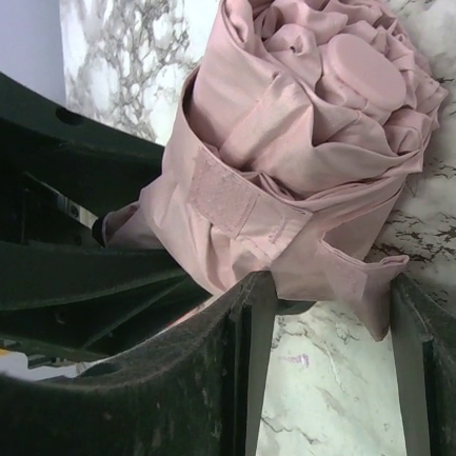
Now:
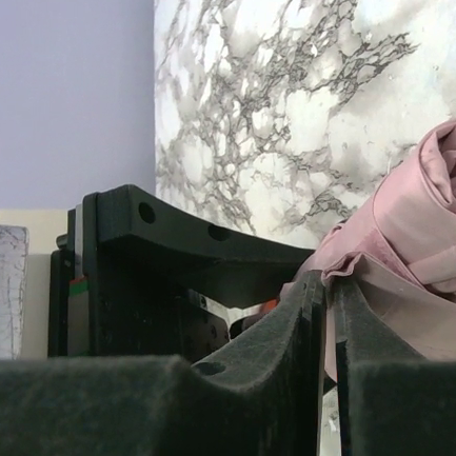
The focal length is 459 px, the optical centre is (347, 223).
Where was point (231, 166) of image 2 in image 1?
[135, 87]
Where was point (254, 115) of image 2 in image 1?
[154, 24]
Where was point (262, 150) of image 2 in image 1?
[164, 62]
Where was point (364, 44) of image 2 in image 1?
out of view
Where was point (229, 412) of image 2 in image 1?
on the gripper
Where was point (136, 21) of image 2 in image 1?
out of view
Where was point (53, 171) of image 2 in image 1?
out of view
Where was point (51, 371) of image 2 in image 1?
on the gripper
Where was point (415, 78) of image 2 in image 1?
out of view
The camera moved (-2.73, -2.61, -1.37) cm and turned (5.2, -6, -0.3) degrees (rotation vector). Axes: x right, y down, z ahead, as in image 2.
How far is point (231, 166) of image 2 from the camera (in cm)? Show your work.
Same point in image 1: (135, 87)
Lens distortion: small
Without the rotation = (135, 87) rotated by (-5.2, 6, 0.3) degrees = (195, 135)
Disparity in x = 195 - 231 = -36 px
Pixels from centre = 195 - 347 = -152 px
Depth = (focal length * move right - pixels from centre * move ahead) / disparity = (459 * (-2.73) - (-152) * (-1.37)) / (-36) = (-1253.07 - 208.24) / (-36) = -1461.31 / (-36) = 40.6 cm
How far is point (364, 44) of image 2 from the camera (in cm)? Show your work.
Same point in image 1: out of view, so can't triangulate
Depth by eye ~ 23.3 cm
